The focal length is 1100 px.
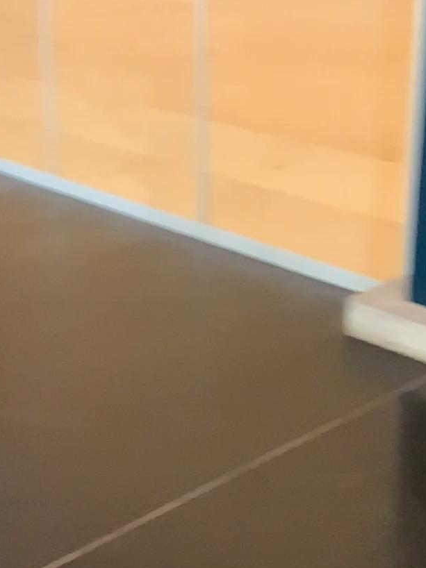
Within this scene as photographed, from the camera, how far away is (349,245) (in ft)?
14.6

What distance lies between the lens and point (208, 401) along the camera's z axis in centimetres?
354

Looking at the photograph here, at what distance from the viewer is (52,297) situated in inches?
172

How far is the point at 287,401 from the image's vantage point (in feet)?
11.6

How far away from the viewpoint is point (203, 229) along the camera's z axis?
16.2 feet

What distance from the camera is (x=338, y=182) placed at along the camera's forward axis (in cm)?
442

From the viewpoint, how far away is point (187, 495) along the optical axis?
9.89 ft
